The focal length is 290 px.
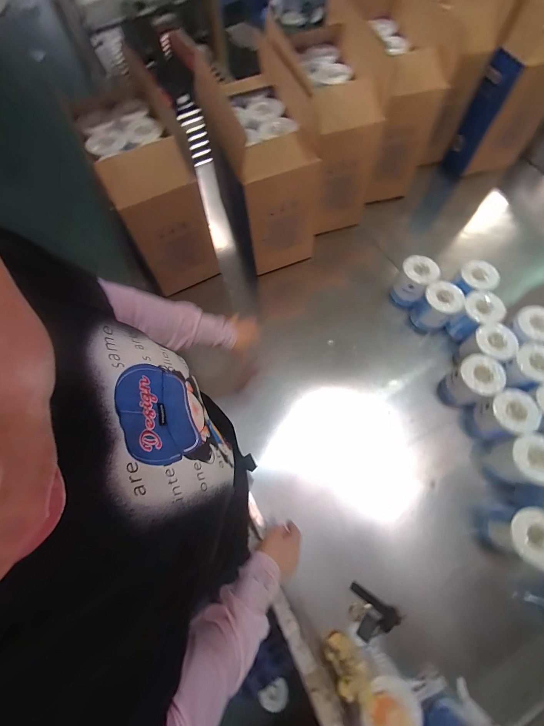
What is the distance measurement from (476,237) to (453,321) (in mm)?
588

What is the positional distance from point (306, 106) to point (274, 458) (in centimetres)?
93.4

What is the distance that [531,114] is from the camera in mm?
1073

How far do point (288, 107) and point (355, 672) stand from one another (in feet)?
4.163

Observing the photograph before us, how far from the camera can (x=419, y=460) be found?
773 mm

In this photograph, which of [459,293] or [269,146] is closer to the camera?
[269,146]

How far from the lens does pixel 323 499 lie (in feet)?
2.485

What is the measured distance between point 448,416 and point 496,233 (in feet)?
2.690

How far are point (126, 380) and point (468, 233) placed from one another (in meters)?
1.451

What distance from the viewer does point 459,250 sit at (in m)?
1.022

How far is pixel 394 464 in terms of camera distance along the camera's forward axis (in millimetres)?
779

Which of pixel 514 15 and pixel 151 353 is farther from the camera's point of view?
pixel 514 15

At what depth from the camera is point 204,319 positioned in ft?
1.940

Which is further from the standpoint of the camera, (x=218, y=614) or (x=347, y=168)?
(x=347, y=168)

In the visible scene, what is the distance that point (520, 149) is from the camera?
1168 millimetres

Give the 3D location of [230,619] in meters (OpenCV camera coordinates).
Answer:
(-0.054, 0.334, 0.383)

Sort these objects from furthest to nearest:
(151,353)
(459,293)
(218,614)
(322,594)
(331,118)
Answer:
(459,293), (331,118), (322,594), (218,614), (151,353)

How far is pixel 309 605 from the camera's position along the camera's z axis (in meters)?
0.624

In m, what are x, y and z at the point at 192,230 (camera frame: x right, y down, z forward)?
(-0.215, -0.359, 0.798)

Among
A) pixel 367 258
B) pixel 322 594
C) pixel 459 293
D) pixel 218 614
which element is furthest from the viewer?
pixel 367 258

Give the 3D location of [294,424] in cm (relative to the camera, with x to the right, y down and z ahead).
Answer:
(6.5, 18.0, 86.6)

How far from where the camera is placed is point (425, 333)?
898mm

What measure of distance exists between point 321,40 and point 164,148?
635 millimetres
